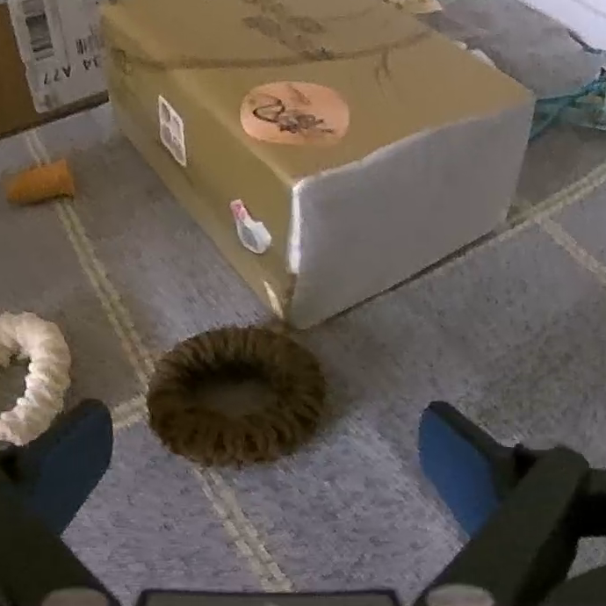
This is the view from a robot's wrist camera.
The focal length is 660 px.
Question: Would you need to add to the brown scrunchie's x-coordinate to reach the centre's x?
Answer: yes

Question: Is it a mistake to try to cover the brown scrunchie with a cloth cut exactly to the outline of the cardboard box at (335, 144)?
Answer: no

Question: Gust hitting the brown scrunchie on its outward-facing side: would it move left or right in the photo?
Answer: right

